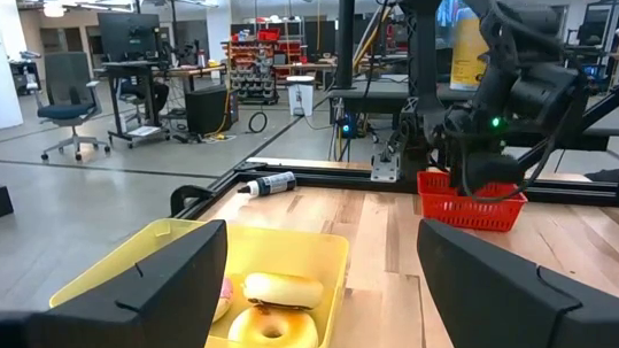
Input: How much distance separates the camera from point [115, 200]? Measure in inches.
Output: 112.3 inches.
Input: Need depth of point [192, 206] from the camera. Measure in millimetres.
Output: 647 millimetres.
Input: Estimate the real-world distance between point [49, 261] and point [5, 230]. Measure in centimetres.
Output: 67.7 centimetres.
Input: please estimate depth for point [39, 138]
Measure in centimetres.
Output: 471.4 centimetres.
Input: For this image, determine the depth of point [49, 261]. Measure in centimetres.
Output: 204.3 centimetres.
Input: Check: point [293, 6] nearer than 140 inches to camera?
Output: No.
